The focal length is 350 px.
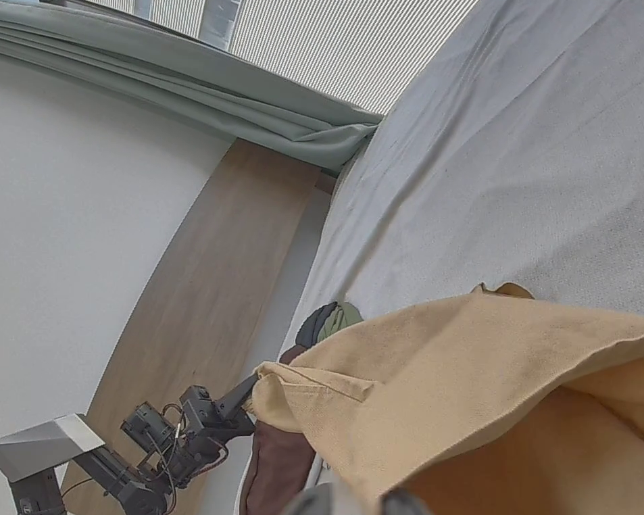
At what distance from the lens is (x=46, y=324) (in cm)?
94.5

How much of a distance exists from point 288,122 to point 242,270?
0.590 meters

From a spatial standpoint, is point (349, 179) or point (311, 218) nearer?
point (349, 179)

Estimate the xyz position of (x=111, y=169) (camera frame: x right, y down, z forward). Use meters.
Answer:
(-0.828, -0.357, 1.270)

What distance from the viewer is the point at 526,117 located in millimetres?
370

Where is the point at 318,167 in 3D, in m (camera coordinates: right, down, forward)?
(-0.018, -0.396, 1.531)

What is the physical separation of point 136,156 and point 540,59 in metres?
1.409

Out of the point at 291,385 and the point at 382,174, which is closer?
the point at 291,385

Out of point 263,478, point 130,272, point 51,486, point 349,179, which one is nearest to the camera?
point 51,486

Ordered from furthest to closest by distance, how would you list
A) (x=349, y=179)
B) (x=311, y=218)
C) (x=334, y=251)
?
(x=311, y=218)
(x=349, y=179)
(x=334, y=251)

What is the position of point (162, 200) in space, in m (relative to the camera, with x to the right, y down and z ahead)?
(-0.606, -0.225, 1.284)

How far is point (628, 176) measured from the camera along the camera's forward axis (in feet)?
0.662

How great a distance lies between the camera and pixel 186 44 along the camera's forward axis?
1171 millimetres

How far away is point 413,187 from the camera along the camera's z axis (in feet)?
2.049

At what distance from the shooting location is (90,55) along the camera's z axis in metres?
1.216

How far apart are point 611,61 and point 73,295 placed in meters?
1.369

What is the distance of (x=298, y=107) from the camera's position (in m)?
1.293

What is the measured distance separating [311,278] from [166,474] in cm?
77.9

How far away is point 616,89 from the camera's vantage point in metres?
0.242

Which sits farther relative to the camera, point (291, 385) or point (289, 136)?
point (289, 136)

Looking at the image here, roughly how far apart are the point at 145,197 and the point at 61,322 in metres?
0.544

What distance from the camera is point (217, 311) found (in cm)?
111.3

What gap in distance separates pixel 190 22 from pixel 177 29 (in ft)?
0.238
